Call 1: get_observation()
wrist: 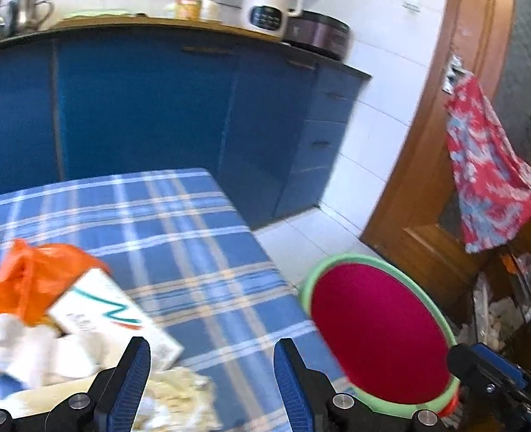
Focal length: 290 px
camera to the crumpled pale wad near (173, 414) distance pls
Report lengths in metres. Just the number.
0.131

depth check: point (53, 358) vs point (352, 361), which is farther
point (352, 361)

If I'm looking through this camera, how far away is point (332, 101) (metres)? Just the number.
1.164

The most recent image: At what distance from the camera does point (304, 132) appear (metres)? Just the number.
1.138

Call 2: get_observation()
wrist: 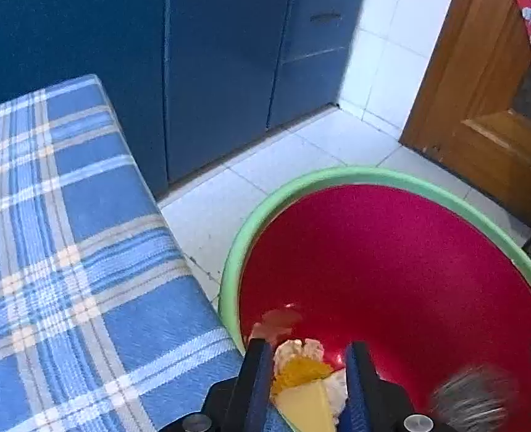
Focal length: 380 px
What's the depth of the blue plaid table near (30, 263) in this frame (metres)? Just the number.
0.189

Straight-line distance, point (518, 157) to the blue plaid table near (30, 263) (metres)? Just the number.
1.264

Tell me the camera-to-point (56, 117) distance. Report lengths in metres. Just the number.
0.292

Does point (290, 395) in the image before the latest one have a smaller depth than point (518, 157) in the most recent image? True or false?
True.

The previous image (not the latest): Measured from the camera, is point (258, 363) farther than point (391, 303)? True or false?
False.

